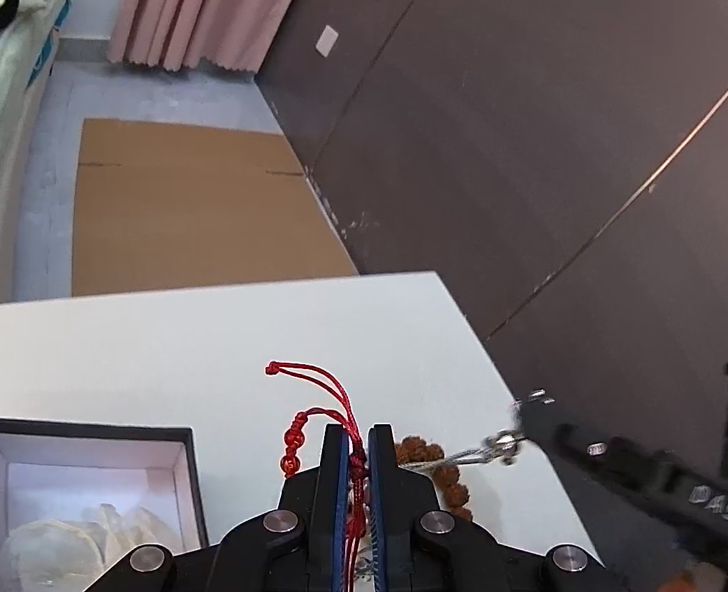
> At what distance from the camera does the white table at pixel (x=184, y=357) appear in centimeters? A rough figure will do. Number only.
26
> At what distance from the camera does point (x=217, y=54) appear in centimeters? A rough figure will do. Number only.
137
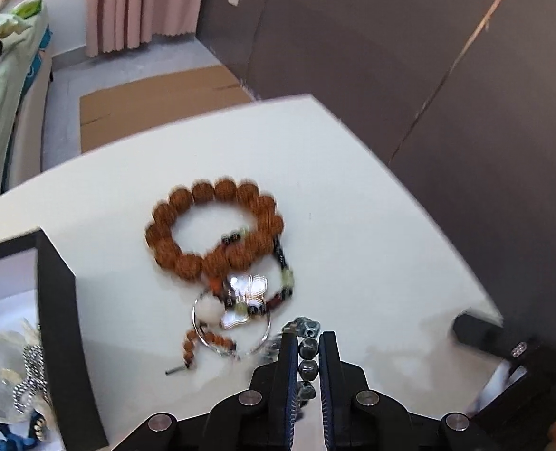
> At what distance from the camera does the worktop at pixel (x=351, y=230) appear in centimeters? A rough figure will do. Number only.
24
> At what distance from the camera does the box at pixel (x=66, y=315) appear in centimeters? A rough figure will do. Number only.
13
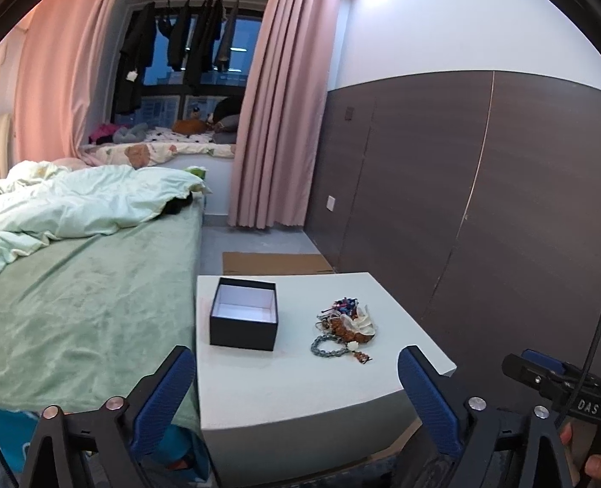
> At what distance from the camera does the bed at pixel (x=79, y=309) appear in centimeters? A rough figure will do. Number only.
35
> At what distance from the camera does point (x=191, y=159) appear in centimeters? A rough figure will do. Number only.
173
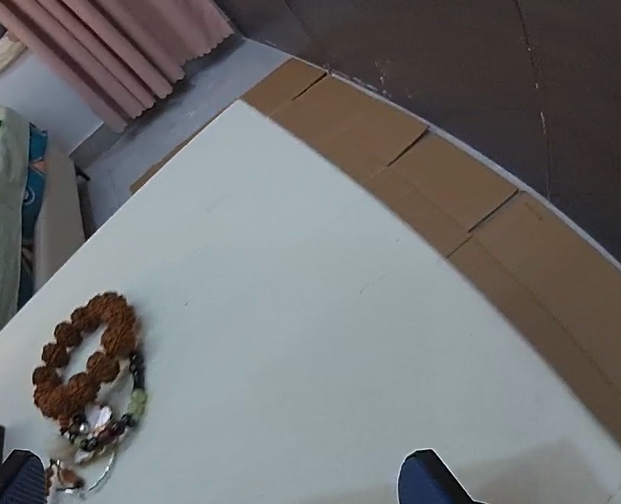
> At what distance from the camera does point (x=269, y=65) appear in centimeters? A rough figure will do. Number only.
142
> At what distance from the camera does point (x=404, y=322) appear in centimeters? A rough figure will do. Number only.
18
